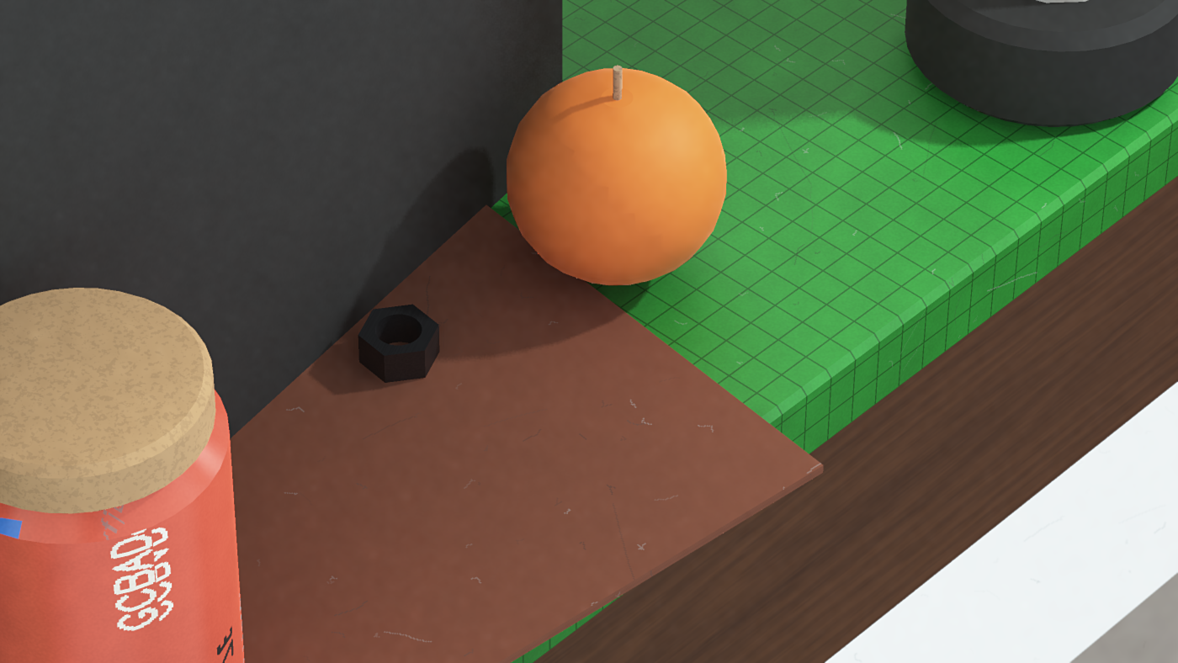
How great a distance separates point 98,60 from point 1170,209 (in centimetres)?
155.1

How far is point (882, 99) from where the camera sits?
1.299 m

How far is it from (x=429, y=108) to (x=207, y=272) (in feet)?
0.320

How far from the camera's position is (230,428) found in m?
1.184

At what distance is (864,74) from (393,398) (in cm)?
19.7

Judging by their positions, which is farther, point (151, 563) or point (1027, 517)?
point (151, 563)

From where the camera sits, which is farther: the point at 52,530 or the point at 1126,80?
the point at 1126,80

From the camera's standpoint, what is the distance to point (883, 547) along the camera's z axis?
2336 millimetres

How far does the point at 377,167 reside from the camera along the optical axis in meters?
1.196

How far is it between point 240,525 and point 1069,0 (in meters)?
0.296

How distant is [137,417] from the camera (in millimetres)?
1017

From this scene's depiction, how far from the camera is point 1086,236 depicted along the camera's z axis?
1.288 m

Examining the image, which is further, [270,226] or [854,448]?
[854,448]

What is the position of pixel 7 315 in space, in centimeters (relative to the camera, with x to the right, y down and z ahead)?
(-13.6, -0.4, 104.3)

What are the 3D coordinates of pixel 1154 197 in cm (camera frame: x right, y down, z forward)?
(32.5, -7.7, 255.1)

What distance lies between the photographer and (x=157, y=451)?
3.317 feet

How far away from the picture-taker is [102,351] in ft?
3.392
